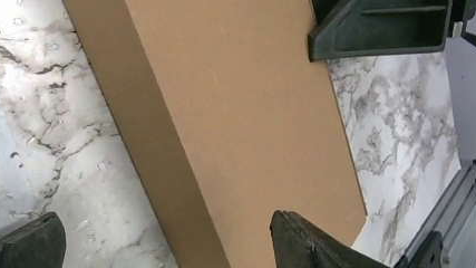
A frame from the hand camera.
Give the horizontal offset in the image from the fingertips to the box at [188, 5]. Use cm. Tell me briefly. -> Approximately 0.8 centimetres right.
